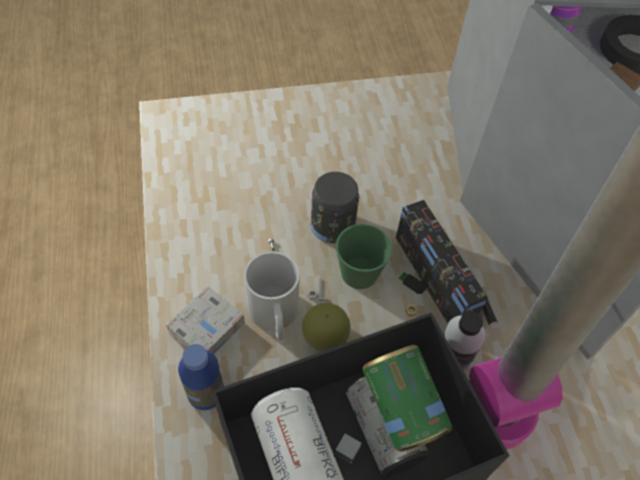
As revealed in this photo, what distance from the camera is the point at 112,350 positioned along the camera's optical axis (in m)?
1.821

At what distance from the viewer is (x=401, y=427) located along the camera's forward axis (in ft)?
2.555

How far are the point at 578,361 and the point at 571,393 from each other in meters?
0.053

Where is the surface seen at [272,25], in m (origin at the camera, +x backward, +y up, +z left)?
(-2.580, 0.829, 0.184)

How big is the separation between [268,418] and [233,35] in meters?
2.032

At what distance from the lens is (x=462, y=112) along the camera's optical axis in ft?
3.791

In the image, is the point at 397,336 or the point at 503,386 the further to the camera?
the point at 397,336

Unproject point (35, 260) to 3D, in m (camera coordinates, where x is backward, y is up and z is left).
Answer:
(-1.968, -0.060, 0.839)

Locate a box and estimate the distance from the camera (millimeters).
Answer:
[438,262], 960 millimeters

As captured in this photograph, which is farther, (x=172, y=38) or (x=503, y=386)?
(x=172, y=38)

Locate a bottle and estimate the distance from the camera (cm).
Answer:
(465, 337), 88.7 cm

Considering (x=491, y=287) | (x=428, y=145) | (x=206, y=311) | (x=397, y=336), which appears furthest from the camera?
(x=428, y=145)

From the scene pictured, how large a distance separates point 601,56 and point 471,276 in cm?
41.8

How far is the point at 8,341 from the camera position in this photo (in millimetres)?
1825

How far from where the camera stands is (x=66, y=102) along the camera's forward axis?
232.0cm

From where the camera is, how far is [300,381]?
2.909 ft

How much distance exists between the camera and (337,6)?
265.7 centimetres

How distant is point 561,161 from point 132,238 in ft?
4.798

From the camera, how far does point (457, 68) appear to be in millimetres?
1199
